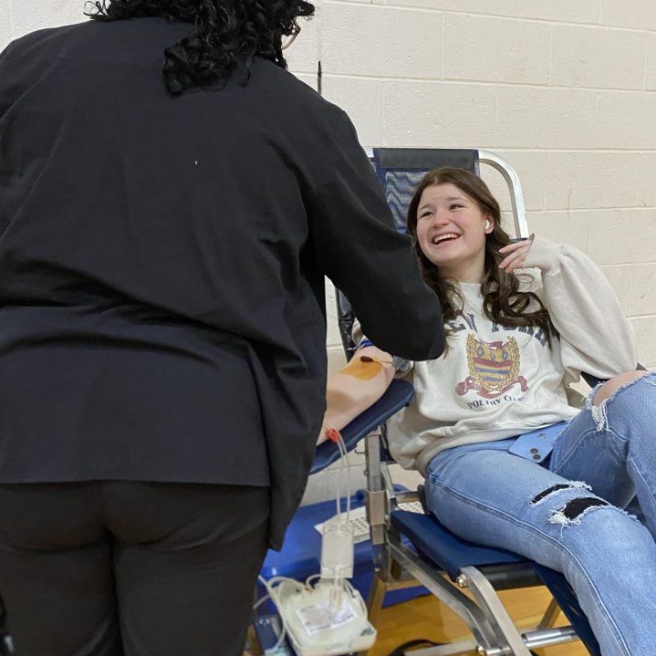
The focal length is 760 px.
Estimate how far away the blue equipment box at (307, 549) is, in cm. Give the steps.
Edge pixels: (267, 556), (427, 593)
Real size ≈ 39.2 cm
Size in the image = √((427 − 267)² + (593 − 556)²) = 164 px
Depth = focal length × real size / size in the image = 760 × 39.2 / 164 = 181.7 cm
